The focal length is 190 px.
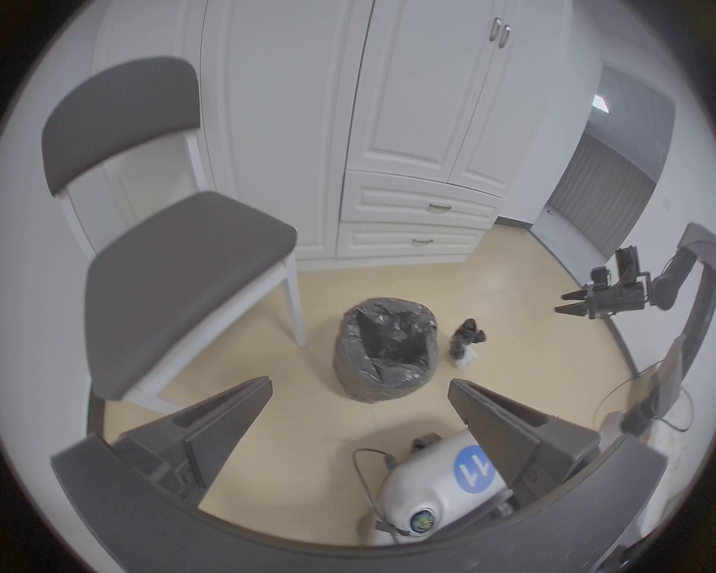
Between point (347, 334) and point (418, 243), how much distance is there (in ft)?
2.062

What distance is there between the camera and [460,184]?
66.0 cm

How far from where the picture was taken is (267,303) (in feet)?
2.335

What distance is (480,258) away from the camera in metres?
1.166

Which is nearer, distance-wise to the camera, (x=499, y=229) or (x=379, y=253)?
(x=379, y=253)

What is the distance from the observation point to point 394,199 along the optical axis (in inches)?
25.75

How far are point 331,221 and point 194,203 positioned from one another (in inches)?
17.32

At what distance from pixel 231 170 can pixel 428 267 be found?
0.964m

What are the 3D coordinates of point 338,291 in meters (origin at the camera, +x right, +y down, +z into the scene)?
(-0.080, 0.020, 0.806)

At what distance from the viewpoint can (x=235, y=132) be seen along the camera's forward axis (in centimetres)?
37.1

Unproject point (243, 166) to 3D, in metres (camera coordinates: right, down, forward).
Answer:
(-0.325, -0.343, 0.448)

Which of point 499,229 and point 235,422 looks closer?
point 235,422

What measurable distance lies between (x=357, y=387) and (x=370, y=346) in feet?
0.415

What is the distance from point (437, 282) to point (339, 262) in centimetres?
49.6

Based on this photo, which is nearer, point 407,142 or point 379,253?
point 407,142

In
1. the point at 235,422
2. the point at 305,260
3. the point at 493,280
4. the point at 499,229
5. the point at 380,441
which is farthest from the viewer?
the point at 499,229

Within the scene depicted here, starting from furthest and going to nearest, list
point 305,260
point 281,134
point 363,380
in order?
point 305,260 → point 281,134 → point 363,380

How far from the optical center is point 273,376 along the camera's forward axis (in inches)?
21.33

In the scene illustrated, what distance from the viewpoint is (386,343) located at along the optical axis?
1.675ft

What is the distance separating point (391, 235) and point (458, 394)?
0.768m

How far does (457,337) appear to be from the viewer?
61.4 centimetres

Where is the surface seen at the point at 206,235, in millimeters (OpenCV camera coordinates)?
(-258, -87, 273)

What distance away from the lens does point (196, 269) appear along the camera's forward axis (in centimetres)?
22.4
